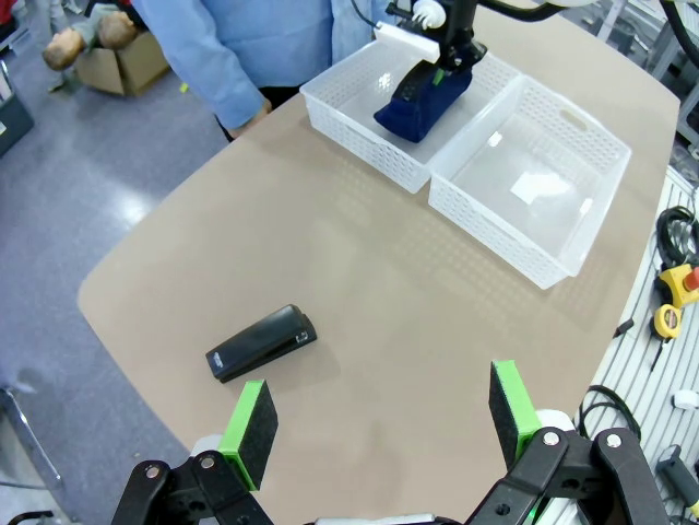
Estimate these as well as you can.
In this image, the depth of point column 298, row 33 is roughly 60.1 centimetres.
In camera coordinates, point column 433, row 376 has a depth of 42.8 centimetres.
From the viewpoint of this photo, point column 11, row 340 is 135.5 centimetres away.
From where the picture was taken, point column 114, row 184 is about 167.2 centimetres away.
From the lens, point column 596, row 60 is about 71.1 centimetres away.
